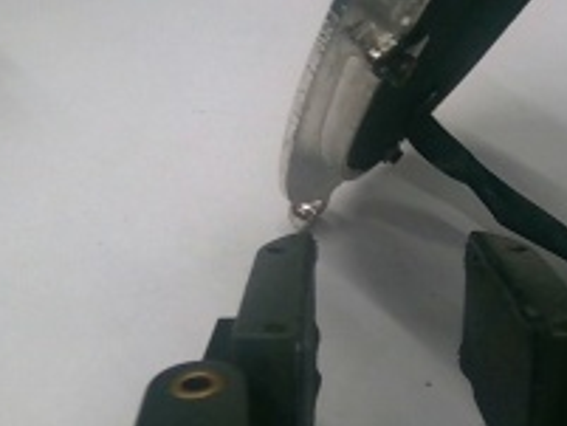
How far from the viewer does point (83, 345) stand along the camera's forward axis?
0.16m

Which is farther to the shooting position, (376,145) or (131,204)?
(131,204)

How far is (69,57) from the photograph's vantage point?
0.820 ft

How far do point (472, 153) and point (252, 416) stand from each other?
0.477 feet

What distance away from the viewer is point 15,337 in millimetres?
163

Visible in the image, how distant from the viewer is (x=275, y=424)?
0.244ft

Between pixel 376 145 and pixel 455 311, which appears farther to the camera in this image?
pixel 455 311

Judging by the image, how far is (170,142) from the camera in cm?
21.1

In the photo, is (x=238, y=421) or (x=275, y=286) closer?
(x=238, y=421)

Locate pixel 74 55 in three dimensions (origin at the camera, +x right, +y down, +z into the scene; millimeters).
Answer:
(-81, -61, 251)

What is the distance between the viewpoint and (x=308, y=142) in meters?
0.14

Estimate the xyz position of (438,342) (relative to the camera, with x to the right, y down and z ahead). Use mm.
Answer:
(40, 33, 152)

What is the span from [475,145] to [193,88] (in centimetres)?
10.4

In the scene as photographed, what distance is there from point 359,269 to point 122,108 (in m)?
0.11

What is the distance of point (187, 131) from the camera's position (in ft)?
0.70

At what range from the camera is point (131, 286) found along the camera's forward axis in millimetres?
172

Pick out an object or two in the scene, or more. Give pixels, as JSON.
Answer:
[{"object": "round mirror", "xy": [362, 63]}, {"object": "thin black cord", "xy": [528, 215]}]

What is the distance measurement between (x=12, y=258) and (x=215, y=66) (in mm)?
104
